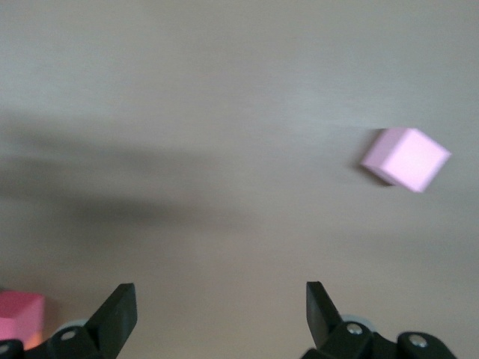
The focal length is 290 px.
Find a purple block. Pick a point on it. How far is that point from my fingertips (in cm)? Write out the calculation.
Where the fingertips would meet: at (222, 286), depth ≈ 16.4 cm
Purple block: at (405, 157), depth ≈ 35.6 cm
Forward = object depth − fingertip depth = 35.6 − 16.4 = 19.2 cm
Right of the fingertips ≈ 21.4 cm
Down from the fingertips ≈ -8.9 cm
Distance = √(forward² + right² + down²) = √(19.2² + 21.4² + (-8.9)²) = 30.1 cm
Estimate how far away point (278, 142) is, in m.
0.409
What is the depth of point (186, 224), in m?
0.426
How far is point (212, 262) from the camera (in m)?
0.436
